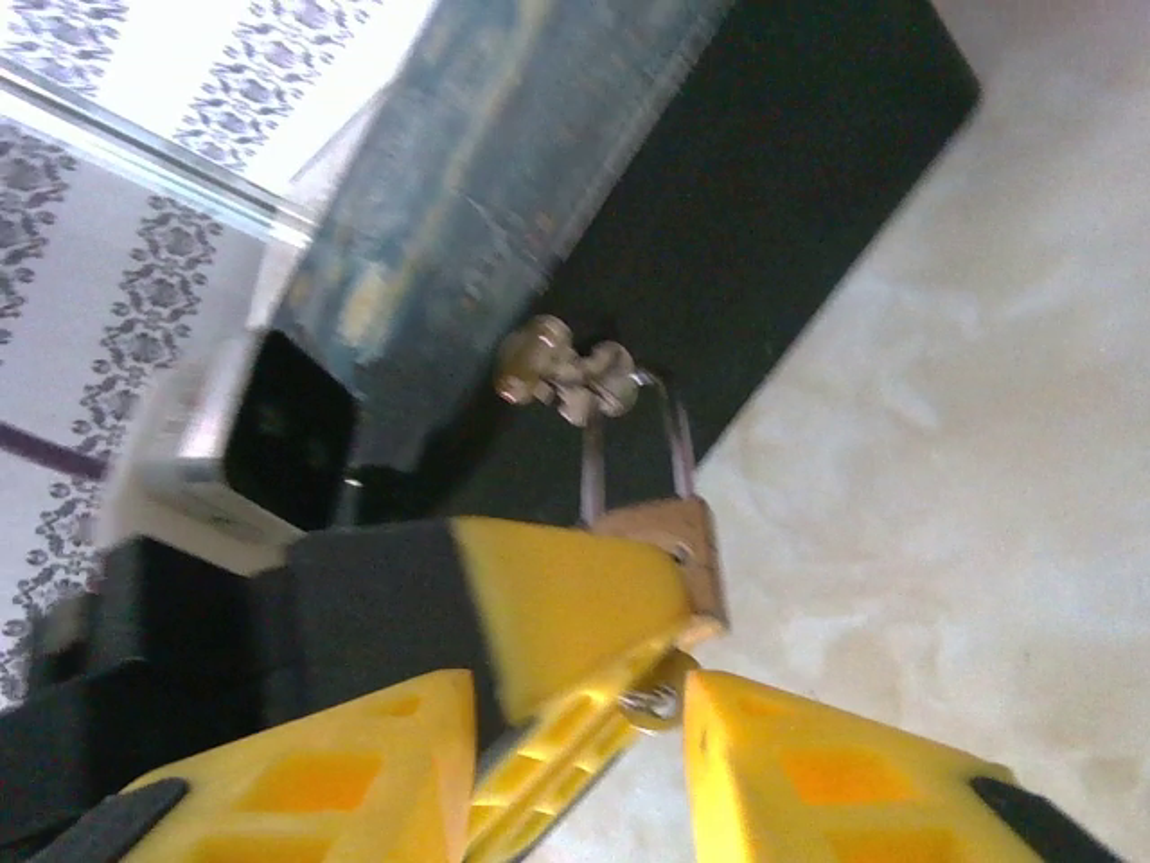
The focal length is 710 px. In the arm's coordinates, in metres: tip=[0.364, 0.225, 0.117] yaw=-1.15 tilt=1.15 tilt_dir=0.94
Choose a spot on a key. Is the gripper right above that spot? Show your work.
Key: at (656, 693)
Where the gripper would land: (922, 725)
Error right in the picture ~ -0.016 m
Error up in the picture ~ 0.004 m
Picture right, in the arm's axes = (cos(yaw), sin(yaw)) = (cos(-1.15), sin(-1.15)) = (0.408, -0.913)
Picture up, in the arm's axes = (-sin(yaw), cos(yaw)) = (0.913, 0.408)
Move = error right * picture right + error up * picture up = -0.016 * (0.408, -0.913) + 0.004 * (0.913, 0.408) = (-0.003, 0.016) m
Target = tip + move = (0.364, 0.225) + (-0.003, 0.016) = (0.361, 0.241) m
Distance to move = sqrt((-0.003)**2 + 0.016**2) = 0.016 m
Lined up (within 0.02 m)? 0.016 < 0.02, so yes
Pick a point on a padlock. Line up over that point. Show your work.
Padlock: at (680, 540)
Where the gripper would land: (922, 725)
Error right in the picture ~ -0.006 m
Error up in the picture ~ 0.029 m
Picture right, in the arm's axes = (cos(yaw), sin(yaw)) = (cos(-1.15), sin(-1.15)) = (0.408, -0.913)
Picture up, in the arm's axes = (-sin(yaw), cos(yaw)) = (0.913, 0.408)
Move = error right * picture right + error up * picture up = -0.006 * (0.408, -0.913) + 0.029 * (0.913, 0.408) = (0.024, 0.017) m
Target = tip + move = (0.364, 0.225) + (0.024, 0.017) = (0.388, 0.242) m
Distance to move = sqrt(0.024**2 + 0.017**2) = 0.029 m
Already lined up (within 0.02 m)? 0.029 >= 0.02, so no
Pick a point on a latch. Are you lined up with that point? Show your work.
Latch: at (566, 378)
Where the gripper would land: (922, 725)
Error right in the picture ~ -0.034 m
Error up in the picture ~ 0.074 m
Picture right, in the arm's axes = (cos(yaw), sin(yaw)) = (cos(-1.15), sin(-1.15)) = (0.408, -0.913)
Picture up, in the arm's axes = (-sin(yaw), cos(yaw)) = (0.913, 0.408)
Move = error right * picture right + error up * picture up = -0.034 * (0.408, -0.913) + 0.074 * (0.913, 0.408) = (0.054, 0.061) m
Target = tip + move = (0.364, 0.225) + (0.054, 0.061) = (0.418, 0.286) m
Distance to move = sqrt(0.054**2 + 0.061**2) = 0.081 m
Lined up (within 0.02 m)? 0.081 >= 0.02, so no
